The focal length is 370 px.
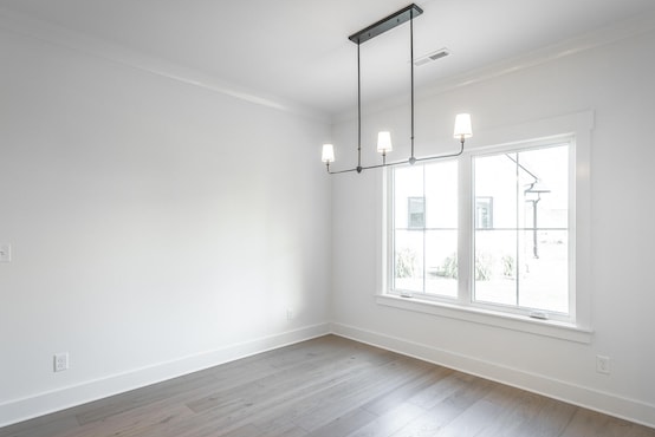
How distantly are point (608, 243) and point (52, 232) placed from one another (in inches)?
162

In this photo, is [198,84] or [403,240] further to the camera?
[403,240]

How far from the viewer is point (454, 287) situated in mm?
3658

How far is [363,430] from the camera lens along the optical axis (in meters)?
2.44

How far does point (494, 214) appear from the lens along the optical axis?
11.2ft

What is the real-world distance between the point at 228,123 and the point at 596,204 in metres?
3.31

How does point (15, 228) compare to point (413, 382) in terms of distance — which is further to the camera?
point (413, 382)

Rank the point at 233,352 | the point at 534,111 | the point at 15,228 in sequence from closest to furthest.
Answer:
1. the point at 15,228
2. the point at 534,111
3. the point at 233,352

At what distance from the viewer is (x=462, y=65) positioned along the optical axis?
10.8 ft

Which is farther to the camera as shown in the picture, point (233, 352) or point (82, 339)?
point (233, 352)

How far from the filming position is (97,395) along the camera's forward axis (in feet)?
9.44

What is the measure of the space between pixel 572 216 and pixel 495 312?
1.03 metres

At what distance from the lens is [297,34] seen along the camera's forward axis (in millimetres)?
2843

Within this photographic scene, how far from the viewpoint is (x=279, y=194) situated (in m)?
4.21

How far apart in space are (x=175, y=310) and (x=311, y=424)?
1630 mm

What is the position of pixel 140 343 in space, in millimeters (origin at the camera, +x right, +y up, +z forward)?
(-1595, -1065, 3133)

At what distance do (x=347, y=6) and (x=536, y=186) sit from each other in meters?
2.14

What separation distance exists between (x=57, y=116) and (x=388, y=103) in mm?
3063

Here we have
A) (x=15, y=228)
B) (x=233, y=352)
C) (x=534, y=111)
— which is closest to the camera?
(x=15, y=228)

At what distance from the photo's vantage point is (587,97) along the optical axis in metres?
2.81

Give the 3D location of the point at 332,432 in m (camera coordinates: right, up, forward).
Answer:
(0.04, -1.43, 2.42)

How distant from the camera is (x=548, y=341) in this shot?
9.65 ft

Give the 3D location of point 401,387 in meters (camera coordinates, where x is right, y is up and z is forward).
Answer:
(0.63, -1.44, 3.09)
